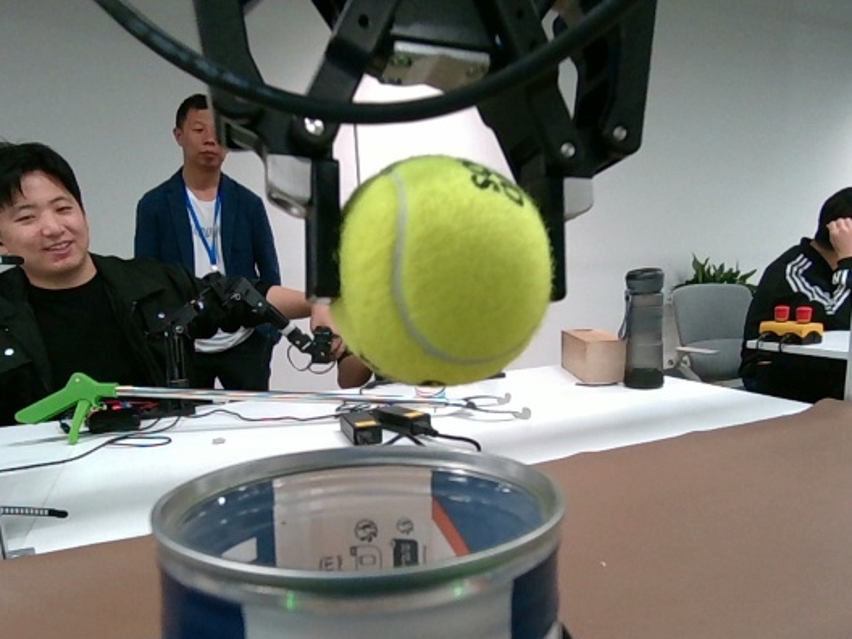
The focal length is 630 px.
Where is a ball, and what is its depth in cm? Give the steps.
Position in the image: (444, 270)
Edge pixels: (433, 385), (456, 159)
Size in pixels = sqrt((456 - 433)^2 + (385 - 159)^2) = 227 px
Physical size ≈ 7.3 cm
Depth = focal length * physical size / size in pixels = 630 * 7.3 / 227 = 20.3 cm
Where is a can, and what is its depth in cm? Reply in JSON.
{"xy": [359, 615], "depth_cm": 8.3}
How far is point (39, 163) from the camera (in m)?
1.243
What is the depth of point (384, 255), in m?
0.192
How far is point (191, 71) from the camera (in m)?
0.163
